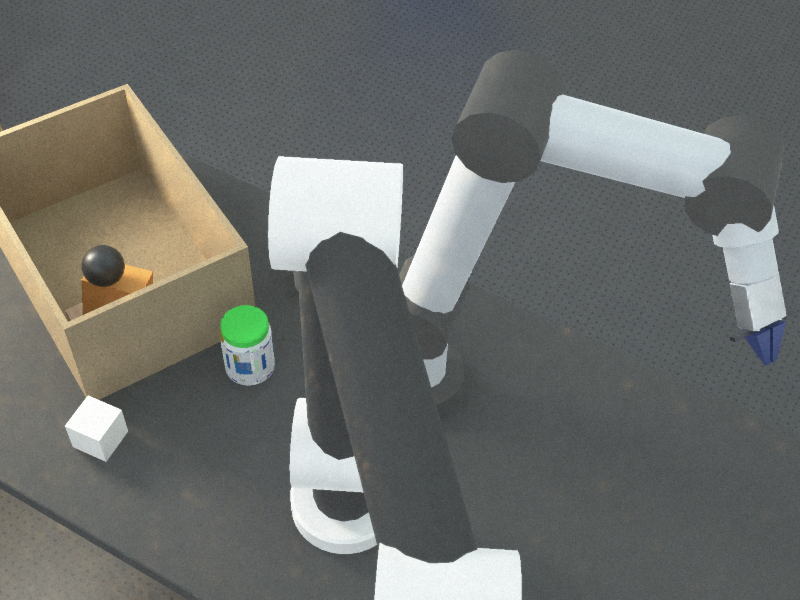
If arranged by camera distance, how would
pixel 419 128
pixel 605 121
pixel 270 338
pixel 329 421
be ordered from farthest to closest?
1. pixel 419 128
2. pixel 270 338
3. pixel 329 421
4. pixel 605 121

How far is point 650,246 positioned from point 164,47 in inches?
54.50

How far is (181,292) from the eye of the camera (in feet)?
5.01

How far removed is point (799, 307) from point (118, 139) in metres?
1.56

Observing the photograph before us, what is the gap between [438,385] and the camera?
1.57 metres

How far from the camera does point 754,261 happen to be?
4.194 ft

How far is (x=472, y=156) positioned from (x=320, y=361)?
262 millimetres

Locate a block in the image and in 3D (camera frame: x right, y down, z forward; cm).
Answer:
[96, 428], at (-39.3, 16.6, 149.8)

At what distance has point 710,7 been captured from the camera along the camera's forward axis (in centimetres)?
323.5

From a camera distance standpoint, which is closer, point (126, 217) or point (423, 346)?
point (423, 346)

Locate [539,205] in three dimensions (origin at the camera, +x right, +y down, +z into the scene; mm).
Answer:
(332, -225, 2753)

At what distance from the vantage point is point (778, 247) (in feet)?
8.81

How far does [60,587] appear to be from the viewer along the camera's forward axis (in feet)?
7.00

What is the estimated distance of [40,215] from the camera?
1791 mm

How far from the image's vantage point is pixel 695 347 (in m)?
2.50

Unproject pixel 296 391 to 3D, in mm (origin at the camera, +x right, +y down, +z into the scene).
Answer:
(-143, 127, 1603)

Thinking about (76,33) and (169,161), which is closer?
(169,161)

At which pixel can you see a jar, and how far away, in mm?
[247,345], 1533 mm

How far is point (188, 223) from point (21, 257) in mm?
285
